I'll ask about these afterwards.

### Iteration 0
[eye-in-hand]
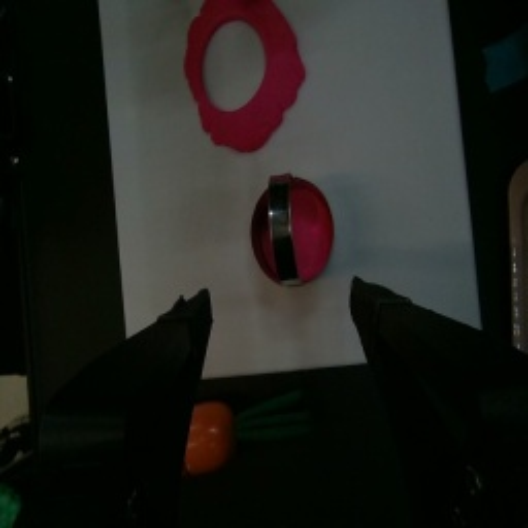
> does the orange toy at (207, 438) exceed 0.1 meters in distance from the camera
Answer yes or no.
Yes.
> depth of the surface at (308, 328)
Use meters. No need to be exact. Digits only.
0.24
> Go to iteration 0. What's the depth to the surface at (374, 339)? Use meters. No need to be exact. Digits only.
0.12
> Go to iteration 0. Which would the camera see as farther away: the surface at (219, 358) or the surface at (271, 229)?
surface at (219, 358)

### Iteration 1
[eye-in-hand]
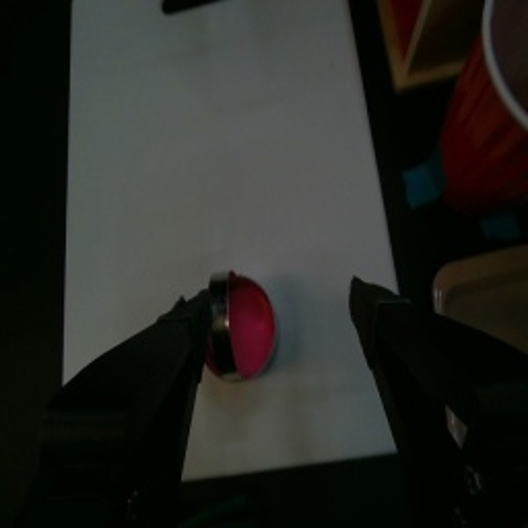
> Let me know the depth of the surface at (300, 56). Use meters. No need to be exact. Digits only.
0.29
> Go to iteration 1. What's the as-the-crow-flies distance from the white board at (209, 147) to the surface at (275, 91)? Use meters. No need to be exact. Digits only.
0.07
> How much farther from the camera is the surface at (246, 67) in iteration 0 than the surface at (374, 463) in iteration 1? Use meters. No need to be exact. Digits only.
0.04
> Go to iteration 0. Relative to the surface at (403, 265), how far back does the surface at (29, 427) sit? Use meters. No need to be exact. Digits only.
0.08
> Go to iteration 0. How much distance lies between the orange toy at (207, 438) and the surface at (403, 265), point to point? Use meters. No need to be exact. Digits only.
0.17
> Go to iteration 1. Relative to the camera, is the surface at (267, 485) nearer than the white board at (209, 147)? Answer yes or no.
Yes.
